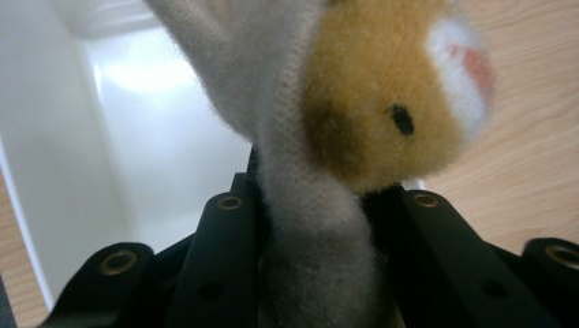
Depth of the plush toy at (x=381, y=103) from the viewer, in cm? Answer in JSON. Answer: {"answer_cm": 6.3}
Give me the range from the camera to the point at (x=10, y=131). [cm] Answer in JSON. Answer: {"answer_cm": 16.2}
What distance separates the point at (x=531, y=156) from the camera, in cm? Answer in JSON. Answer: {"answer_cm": 30.4}
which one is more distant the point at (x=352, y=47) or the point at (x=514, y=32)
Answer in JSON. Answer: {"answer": "point at (x=514, y=32)"}
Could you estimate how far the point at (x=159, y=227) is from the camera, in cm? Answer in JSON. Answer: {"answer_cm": 23.6}
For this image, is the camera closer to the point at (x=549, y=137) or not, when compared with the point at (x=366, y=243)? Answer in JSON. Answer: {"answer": false}
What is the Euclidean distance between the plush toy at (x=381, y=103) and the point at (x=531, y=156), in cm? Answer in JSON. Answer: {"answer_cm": 33.4}
